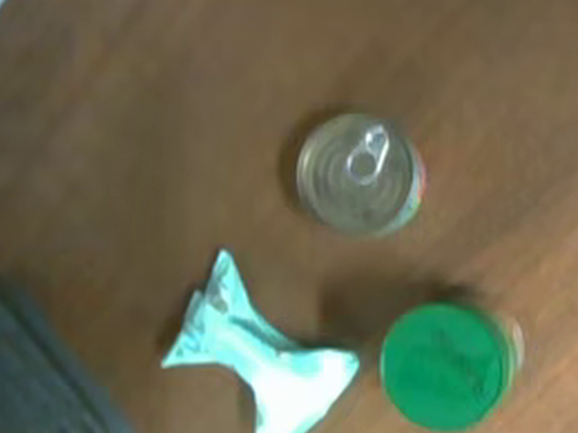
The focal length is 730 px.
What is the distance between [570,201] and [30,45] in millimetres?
426

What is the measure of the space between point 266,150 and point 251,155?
1.2 cm

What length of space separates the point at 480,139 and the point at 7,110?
0.375 metres

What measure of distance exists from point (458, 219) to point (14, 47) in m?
0.379

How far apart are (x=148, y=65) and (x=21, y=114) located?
4.71 inches

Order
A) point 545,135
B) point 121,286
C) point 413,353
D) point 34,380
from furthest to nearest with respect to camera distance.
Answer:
point 121,286 > point 34,380 > point 545,135 > point 413,353

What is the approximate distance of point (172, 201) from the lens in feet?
1.757

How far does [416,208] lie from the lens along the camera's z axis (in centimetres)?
44.7

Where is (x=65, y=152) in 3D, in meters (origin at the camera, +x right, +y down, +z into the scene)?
(-0.166, -0.048, 0.576)

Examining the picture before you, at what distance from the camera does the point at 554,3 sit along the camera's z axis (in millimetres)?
424

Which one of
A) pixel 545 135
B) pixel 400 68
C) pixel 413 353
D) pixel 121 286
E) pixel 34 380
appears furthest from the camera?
pixel 121 286

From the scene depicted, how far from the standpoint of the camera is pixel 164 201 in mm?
539

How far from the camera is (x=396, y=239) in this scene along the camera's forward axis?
1.524 feet

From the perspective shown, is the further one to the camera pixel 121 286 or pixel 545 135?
pixel 121 286

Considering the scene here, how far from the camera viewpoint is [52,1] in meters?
0.585

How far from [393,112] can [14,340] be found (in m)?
0.305

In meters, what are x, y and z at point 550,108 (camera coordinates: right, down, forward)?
(0.160, -0.066, 0.424)

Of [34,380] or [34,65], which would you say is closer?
[34,380]

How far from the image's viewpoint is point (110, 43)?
56.2 cm

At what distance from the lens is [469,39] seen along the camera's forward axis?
44.6cm

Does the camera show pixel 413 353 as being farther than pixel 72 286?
No

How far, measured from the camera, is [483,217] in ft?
1.445

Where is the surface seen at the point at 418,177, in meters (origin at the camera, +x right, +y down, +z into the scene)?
(0.080, -0.024, 0.434)
